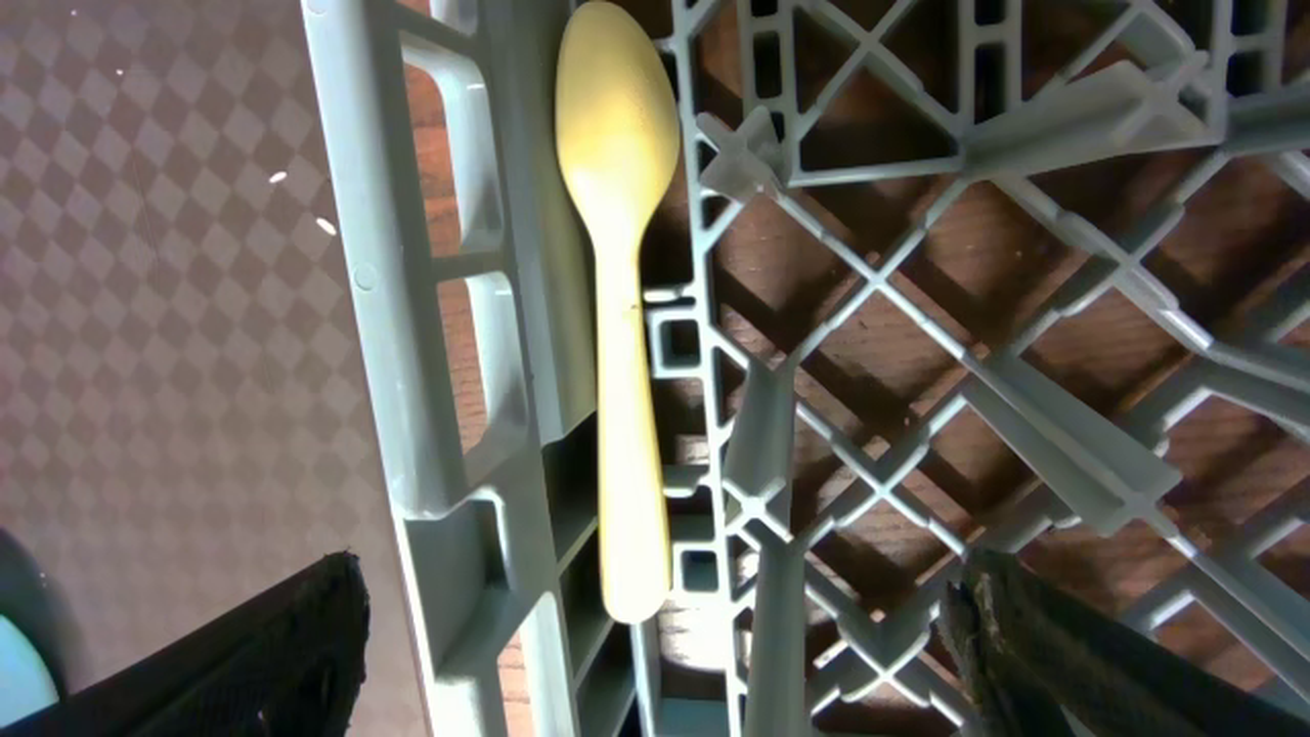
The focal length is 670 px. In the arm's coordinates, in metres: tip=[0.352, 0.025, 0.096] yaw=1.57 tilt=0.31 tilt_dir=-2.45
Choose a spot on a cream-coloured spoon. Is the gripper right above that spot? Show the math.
Cream-coloured spoon: pixel (617, 113)
Going straight down, the gripper lands at: (716, 433)
Offset right in the picture ≈ -0.022 m
Offset up in the picture ≈ 0.079 m
Picture right, in the arm's axes = (cos(yaw), sin(yaw)) = (cos(1.57), sin(1.57)) = (0.001, 1.000)
Picture up, in the arm's axes = (-sin(yaw), cos(yaw)) = (-1.000, 0.001)
Move = offset right × picture right + offset up × picture up = -0.022 × (0.001, 1.000) + 0.079 × (-1.000, 0.001) = (-0.079, -0.022) m
Goal = tip + move = (0.352, 0.025) + (-0.079, -0.022) = (0.273, 0.003) m
Length of the move = √((-0.079)² + (-0.022)²) = 0.082 m
Lined up (within 0.02 m)? 0.082 ≥ 0.02, so no
